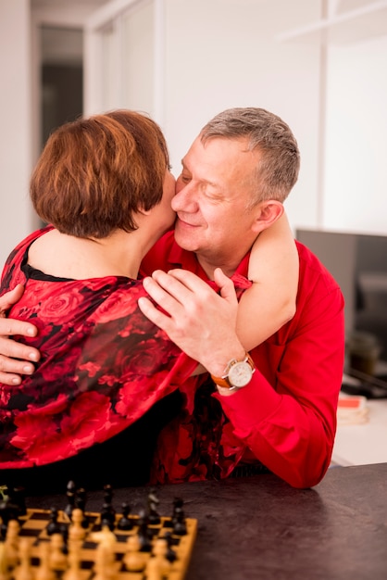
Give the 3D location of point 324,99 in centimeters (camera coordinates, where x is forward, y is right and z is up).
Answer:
(425, 75, 108)

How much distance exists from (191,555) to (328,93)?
348cm

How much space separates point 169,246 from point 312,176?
8.20 ft

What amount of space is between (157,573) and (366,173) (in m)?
3.08

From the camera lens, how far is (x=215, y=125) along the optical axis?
167cm

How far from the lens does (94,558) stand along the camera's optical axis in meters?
1.07

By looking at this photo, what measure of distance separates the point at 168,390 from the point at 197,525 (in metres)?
0.26

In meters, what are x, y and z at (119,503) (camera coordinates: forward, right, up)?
(1.29, -0.13, -0.37)

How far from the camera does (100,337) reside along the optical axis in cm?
131

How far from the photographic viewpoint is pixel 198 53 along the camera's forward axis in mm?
4383

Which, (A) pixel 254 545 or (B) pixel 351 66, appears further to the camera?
(B) pixel 351 66

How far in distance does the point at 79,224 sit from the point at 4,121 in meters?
4.61

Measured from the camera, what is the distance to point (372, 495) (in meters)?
1.36

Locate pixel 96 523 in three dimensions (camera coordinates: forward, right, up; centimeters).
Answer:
(118, -15, -37)

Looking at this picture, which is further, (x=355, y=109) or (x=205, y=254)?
(x=355, y=109)

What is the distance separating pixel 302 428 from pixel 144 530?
0.46 metres

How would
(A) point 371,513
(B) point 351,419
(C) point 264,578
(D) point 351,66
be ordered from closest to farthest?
(C) point 264,578, (A) point 371,513, (B) point 351,419, (D) point 351,66

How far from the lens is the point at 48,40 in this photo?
21.1 feet

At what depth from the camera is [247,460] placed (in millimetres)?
1756

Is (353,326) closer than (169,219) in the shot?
No

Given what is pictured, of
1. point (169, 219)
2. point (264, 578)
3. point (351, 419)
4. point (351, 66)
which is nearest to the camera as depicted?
point (264, 578)

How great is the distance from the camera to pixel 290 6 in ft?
13.9

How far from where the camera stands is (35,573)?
1.01 metres
